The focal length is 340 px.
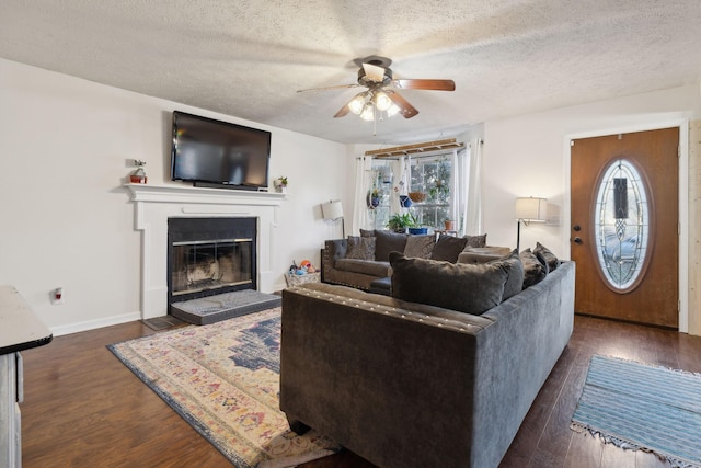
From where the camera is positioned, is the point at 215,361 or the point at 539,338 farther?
the point at 215,361

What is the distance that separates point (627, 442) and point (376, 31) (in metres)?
2.84

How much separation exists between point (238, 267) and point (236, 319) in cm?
122

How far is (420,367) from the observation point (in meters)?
1.27

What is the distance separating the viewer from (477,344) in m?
1.16

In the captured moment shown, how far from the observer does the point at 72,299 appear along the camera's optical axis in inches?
129

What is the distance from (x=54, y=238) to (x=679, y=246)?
6.09 metres

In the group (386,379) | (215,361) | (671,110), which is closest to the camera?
(386,379)

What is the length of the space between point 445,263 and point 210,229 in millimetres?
3470

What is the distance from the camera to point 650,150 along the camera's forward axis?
3.58 m

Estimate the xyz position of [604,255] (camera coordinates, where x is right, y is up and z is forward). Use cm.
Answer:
(288, -25, 386)

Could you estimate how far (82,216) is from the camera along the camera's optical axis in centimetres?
330

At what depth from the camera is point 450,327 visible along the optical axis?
1.22m

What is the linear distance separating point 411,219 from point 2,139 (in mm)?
4810

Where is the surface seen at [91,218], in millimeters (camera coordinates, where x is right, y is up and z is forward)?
(-2558, 151, 3355)

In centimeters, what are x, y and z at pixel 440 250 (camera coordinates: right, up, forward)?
(114, -21, 430)

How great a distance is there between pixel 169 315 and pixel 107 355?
1.14 m

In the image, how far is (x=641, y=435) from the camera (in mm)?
1795

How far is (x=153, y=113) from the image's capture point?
377 cm

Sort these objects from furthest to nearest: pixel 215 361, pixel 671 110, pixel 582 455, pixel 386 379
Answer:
pixel 671 110
pixel 215 361
pixel 582 455
pixel 386 379

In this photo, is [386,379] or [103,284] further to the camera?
[103,284]

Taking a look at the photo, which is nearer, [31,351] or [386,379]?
[386,379]

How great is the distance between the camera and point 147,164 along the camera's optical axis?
376 centimetres
